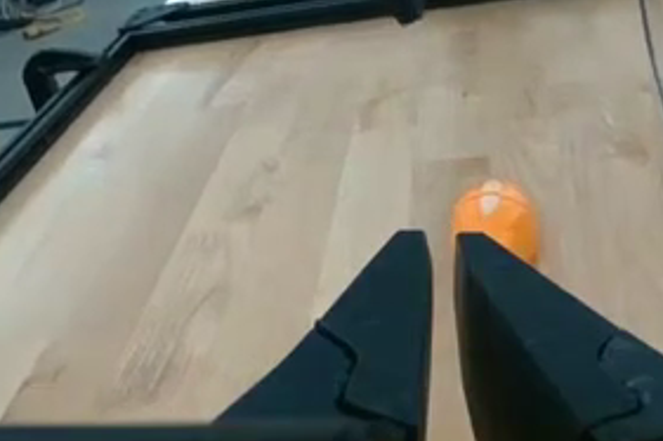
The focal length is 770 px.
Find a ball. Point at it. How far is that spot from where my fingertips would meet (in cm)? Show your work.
Where the fingertips would meet: pixel (447, 272), depth: about 11.0 cm
Ball: pixel (494, 211), depth: about 37.7 cm
Ahead = object depth - fingertip depth = 37.7 - 11.0 = 26.7 cm
Right of the fingertips: about 4.8 cm
Down from the fingertips: about 1.6 cm
Distance = sqrt(ahead^2 + right^2 + down^2) = sqrt(26.7^2 + 4.8^2 + 1.6^2) = 27.2 cm
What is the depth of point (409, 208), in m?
0.450
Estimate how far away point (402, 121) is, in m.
0.547
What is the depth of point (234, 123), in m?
0.592
